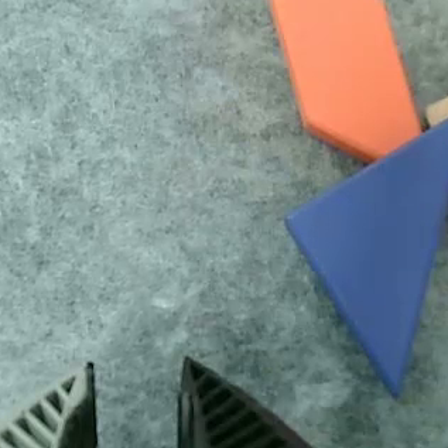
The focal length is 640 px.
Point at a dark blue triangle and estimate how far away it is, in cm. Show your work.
Position in the image: (366, 236)
Edge pixels: (289, 215), (434, 253)
Size in pixels = √((434 - 289)² + (253 - 215)²) = 150 px
Physical size ≈ 3.3 cm
Distance from the camera = focal length · physical size / size in pixels = 640 · 3.3 / 150 = 14.1 cm
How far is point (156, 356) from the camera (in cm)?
15.2
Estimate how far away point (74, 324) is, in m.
0.15
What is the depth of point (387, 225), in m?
0.14
